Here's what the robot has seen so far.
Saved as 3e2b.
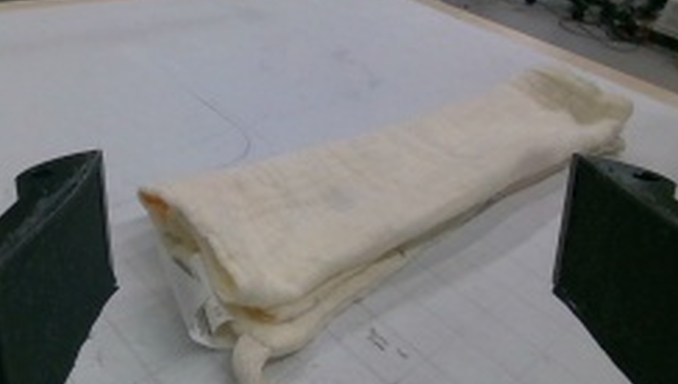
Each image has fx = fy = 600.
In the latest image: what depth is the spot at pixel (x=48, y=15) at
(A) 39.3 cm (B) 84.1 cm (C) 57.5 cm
(A)

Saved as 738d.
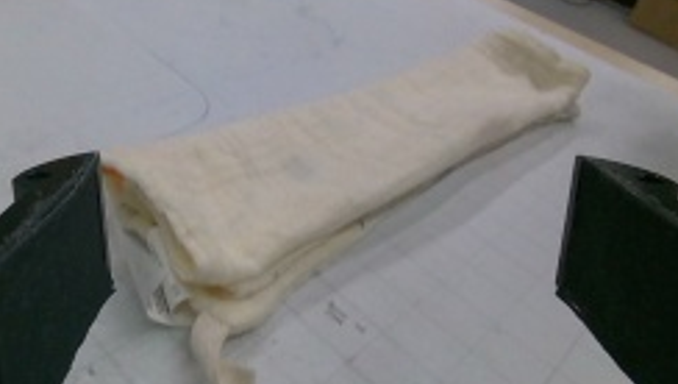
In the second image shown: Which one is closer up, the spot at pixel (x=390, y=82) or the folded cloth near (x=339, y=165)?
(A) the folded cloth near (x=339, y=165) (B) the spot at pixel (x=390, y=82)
(A)

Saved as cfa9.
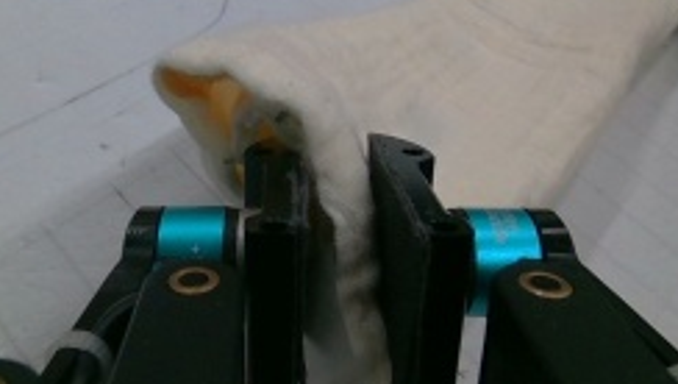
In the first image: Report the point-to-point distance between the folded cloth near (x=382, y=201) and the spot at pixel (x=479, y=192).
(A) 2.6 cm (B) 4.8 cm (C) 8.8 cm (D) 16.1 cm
(B)

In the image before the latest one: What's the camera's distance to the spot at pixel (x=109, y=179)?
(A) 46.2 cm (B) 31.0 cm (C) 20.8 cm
(C)

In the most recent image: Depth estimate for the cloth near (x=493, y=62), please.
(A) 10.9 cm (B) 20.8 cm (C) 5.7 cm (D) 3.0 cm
(B)

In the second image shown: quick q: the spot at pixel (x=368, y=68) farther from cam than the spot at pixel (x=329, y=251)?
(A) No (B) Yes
(B)

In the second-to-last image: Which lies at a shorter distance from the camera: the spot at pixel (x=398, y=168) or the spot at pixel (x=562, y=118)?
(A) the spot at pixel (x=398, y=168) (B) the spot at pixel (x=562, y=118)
(A)

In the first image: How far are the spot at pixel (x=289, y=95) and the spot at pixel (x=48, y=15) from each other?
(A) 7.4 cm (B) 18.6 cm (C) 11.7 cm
(B)

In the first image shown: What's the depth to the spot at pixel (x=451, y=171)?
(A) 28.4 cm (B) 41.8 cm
(A)

